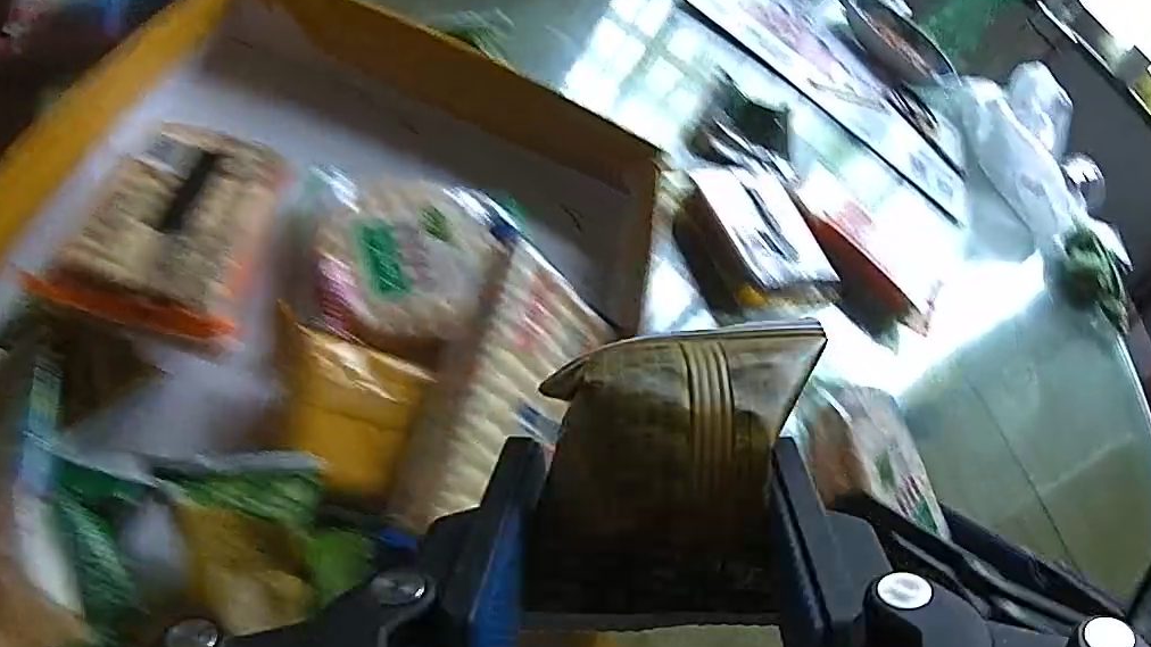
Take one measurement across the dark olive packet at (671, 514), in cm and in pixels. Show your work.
Real size ≈ 4.8 cm
Opposite edges: (667, 618), (680, 332)
Apparent size = √((680 - 667)² + (618 - 332)²) = 286 px
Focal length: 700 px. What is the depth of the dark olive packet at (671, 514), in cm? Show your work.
Depth = focal length · real size / apparent size = 700 · 4.8 / 286 = 11.7 cm
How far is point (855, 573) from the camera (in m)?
0.080
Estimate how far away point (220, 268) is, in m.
0.173
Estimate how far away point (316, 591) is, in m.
0.150
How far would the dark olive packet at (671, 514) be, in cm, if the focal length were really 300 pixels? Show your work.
Depth = focal length · real size / apparent size = 300 · 4.8 / 286 = 5.0 cm
